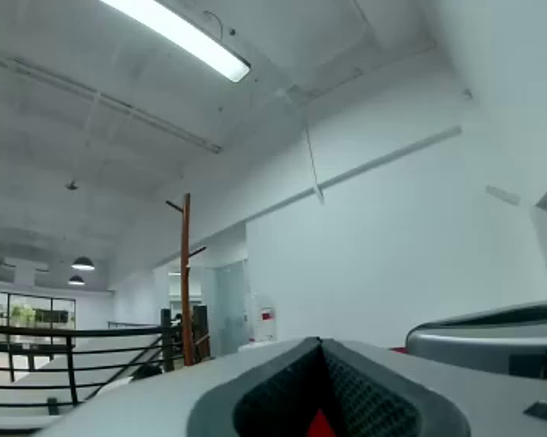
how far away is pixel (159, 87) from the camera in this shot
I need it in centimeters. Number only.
232.8
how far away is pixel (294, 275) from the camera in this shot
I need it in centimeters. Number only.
205.3
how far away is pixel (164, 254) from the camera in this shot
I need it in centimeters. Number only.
408.7
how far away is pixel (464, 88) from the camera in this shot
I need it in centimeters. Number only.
122.8
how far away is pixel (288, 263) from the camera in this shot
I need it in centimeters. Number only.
212.9
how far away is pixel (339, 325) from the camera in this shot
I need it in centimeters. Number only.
165.9
